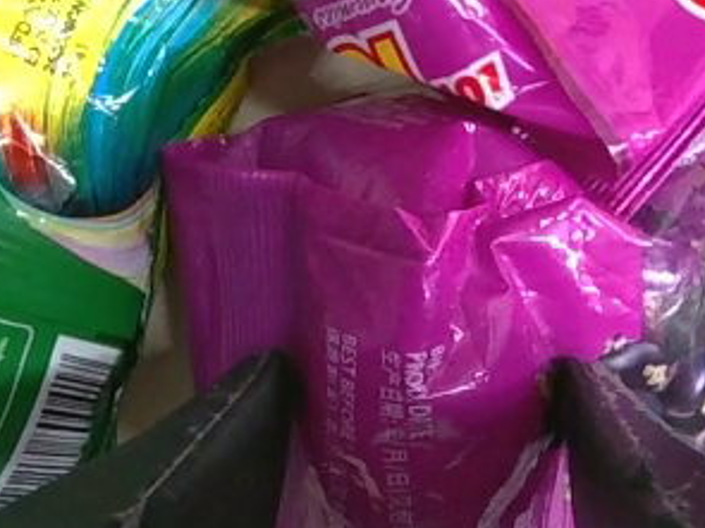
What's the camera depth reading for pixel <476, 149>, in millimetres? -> Around 133 mm.
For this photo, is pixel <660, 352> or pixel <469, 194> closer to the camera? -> Pixel <469, 194> is nearer.
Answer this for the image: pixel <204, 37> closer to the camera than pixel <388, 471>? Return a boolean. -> False
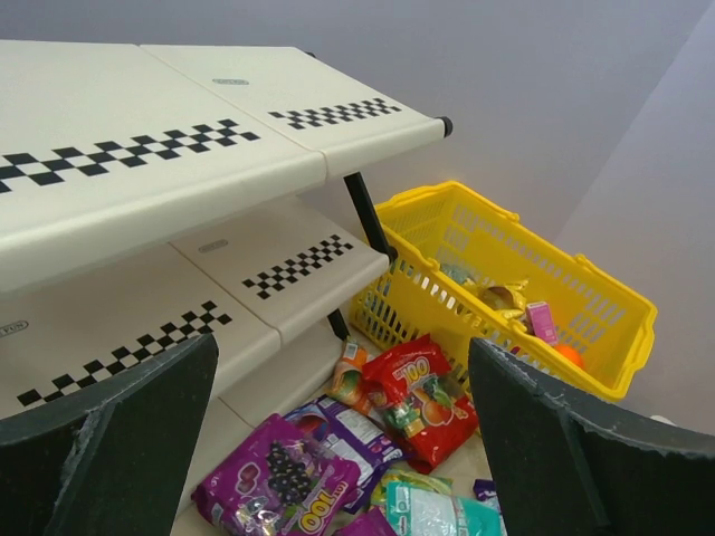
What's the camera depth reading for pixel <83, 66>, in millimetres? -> Around 340 mm.
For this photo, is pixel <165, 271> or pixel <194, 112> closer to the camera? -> Pixel <194, 112> is nearer.
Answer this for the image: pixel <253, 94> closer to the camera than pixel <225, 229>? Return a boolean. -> True
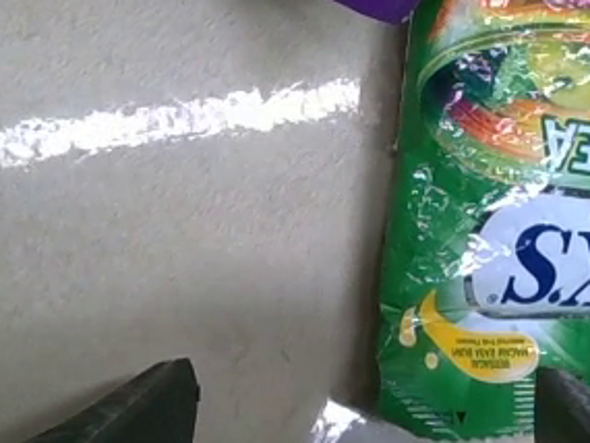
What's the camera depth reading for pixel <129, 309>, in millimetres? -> Around 165 mm.
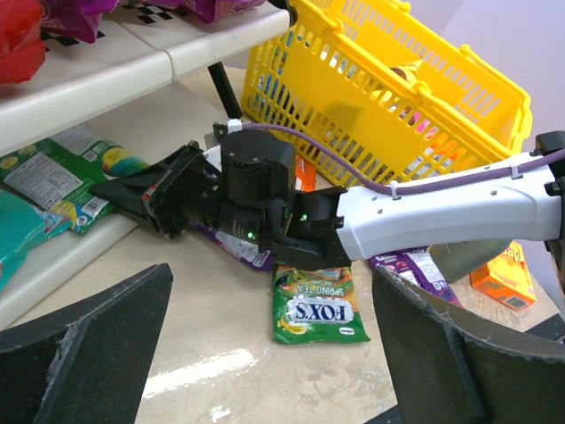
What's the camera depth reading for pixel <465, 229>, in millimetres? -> Around 301 mm.
